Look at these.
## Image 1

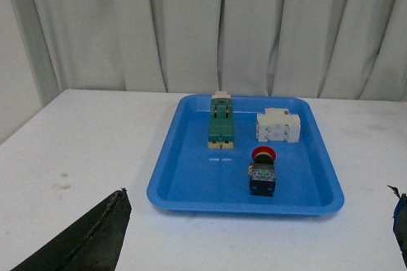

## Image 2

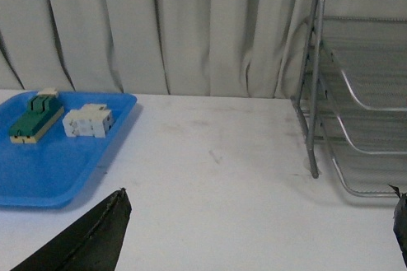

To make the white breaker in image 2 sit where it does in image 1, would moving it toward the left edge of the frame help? no
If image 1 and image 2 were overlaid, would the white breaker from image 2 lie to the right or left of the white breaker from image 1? left
